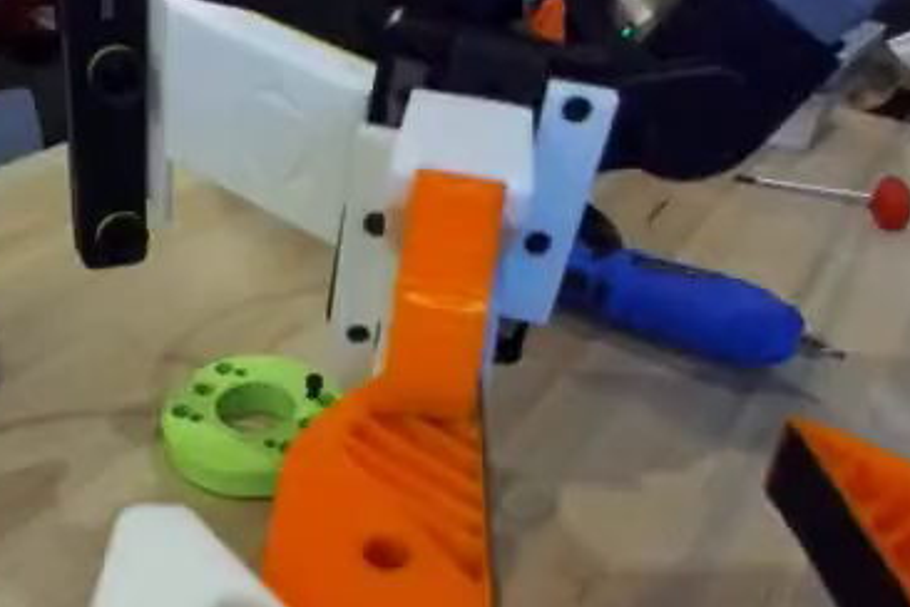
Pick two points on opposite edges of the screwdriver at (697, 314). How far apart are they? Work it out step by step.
Actual size ≈ 4.6 cm
Edges: (684, 350), (715, 271)
Apparent size = √((715 − 684)² + (350 − 271)²) = 85 px
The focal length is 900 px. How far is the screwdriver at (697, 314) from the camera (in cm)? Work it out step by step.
Depth = focal length × actual size ÷ apparent size = 900 × 4.6 ÷ 85 = 48.7 cm
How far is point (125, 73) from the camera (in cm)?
30.7
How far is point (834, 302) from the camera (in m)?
0.57
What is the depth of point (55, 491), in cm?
40.7
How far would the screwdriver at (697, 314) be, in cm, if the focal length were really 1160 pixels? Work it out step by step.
Depth = focal length × actual size ÷ apparent size = 1160 × 4.6 ÷ 85 = 62.8 cm
